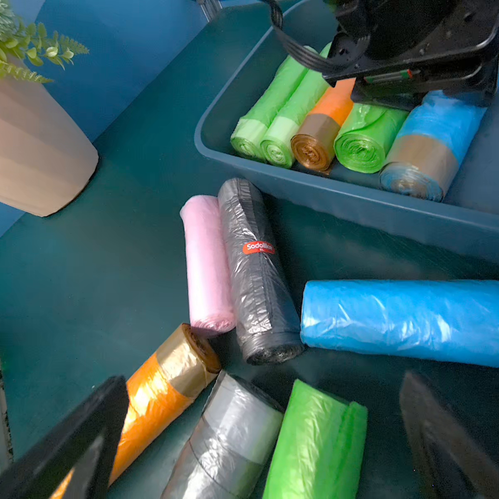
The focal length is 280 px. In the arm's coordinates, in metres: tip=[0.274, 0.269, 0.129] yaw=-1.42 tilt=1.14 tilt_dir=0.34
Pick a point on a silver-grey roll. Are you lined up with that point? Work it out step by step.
Silver-grey roll: at (228, 436)
Where the gripper would land if lowered vertically: (315, 424)
Offset right in the picture ≈ -0.052 m
Offset up in the picture ≈ -0.004 m
Picture right, in the arm's axes = (cos(yaw), sin(yaw)) = (cos(-1.42), sin(-1.42)) = (0.150, -0.989)
Picture up, in the arm's axes = (-sin(yaw), cos(yaw)) = (0.989, 0.150)
Move = offset right * picture right + offset up * picture up = -0.052 * (0.150, -0.989) + (-0.004) * (0.989, 0.150) = (-0.012, 0.051) m
Goal = tip + move = (0.274, 0.269) + (-0.012, 0.051) = (0.262, 0.320) m
Length of the move = sqrt((-0.012)^2 + 0.051^2) = 0.052 m
Lined up (within 0.02 m)? 0.052 >= 0.02, so no
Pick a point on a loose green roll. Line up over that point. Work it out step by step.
Loose green roll: at (316, 440)
Where the gripper would land if lowered vertically: (315, 424)
Offset right in the picture ≈ -0.001 m
Offset up in the picture ≈ -0.007 m
Picture right, in the arm's axes = (cos(yaw), sin(yaw)) = (cos(-1.42), sin(-1.42)) = (0.150, -0.989)
Picture up, in the arm's axes = (-sin(yaw), cos(yaw)) = (0.989, 0.150)
Move = offset right * picture right + offset up * picture up = -0.001 * (0.150, -0.989) + (-0.007) * (0.989, 0.150) = (-0.007, 0.000) m
Goal = tip + move = (0.274, 0.269) + (-0.007, 0.000) = (0.267, 0.269) m
Length of the move = sqrt((-0.007)^2 + 0.000^2) = 0.007 m
Lined up to begin with (within 0.02 m)? 0.007 < 0.02, so yes
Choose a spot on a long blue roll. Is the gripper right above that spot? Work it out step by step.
Long blue roll: at (427, 324)
Where the gripper would land if lowered vertically: (315, 424)
Offset right in the picture ≈ 0.068 m
Offset up in the picture ≈ 0.042 m
Picture right, in the arm's axes = (cos(yaw), sin(yaw)) = (cos(-1.42), sin(-1.42)) = (0.150, -0.989)
Picture up, in the arm's axes = (-sin(yaw), cos(yaw)) = (0.989, 0.150)
Move = offset right * picture right + offset up * picture up = 0.068 * (0.150, -0.989) + 0.042 * (0.989, 0.150) = (0.052, -0.061) m
Goal = tip + move = (0.274, 0.269) + (0.052, -0.061) = (0.326, 0.208) m
Length of the move = sqrt(0.052^2 + (-0.061)^2) = 0.080 m
Lined up (within 0.02 m)? 0.080 >= 0.02, so no
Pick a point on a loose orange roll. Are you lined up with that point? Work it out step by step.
Loose orange roll: at (164, 389)
Where the gripper would land if lowered vertically: (315, 424)
Offset right in the picture ≈ -0.109 m
Offset up in the picture ≈ 0.024 m
Picture right, in the arm's axes = (cos(yaw), sin(yaw)) = (cos(-1.42), sin(-1.42)) = (0.150, -0.989)
Picture up, in the arm's axes = (-sin(yaw), cos(yaw)) = (0.989, 0.150)
Move = offset right * picture right + offset up * picture up = -0.109 * (0.150, -0.989) + 0.024 * (0.989, 0.150) = (0.007, 0.111) m
Goal = tip + move = (0.274, 0.269) + (0.007, 0.111) = (0.281, 0.380) m
Length of the move = sqrt(0.007^2 + 0.111^2) = 0.111 m
Lined up (within 0.02 m)? 0.111 >= 0.02, so no
